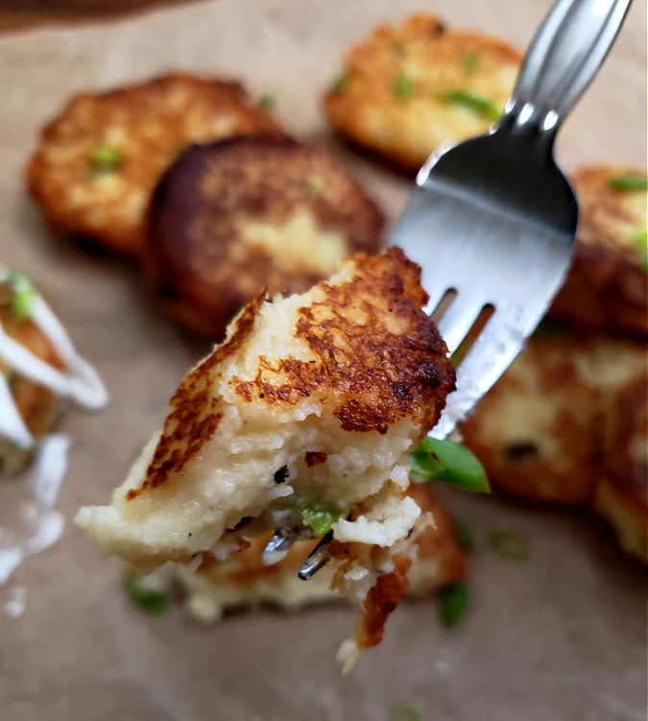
I'd like the distance from the camera to the potato patty seen at (299,438).
about 0.134 m
I'd like the distance from the camera to the round potato pancake seen at (129,152).
about 0.239 m
I'd like the distance from the camera to the surface at (475,481).
about 0.149 m
